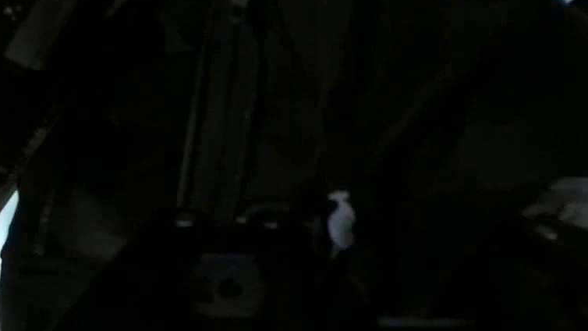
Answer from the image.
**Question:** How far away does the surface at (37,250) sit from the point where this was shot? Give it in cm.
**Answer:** 24.9

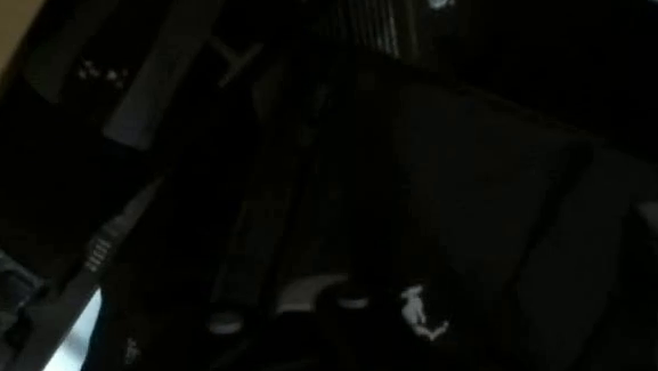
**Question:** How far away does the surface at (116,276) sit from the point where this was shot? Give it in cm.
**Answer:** 26.0

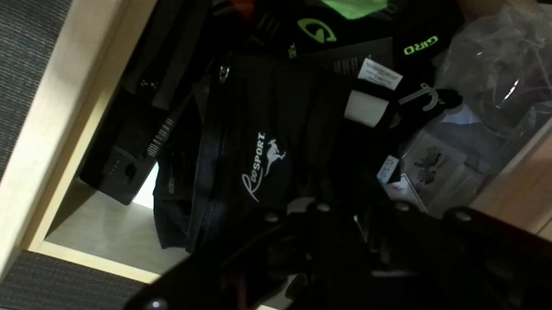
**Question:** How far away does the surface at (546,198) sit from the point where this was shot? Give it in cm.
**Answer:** 15.8

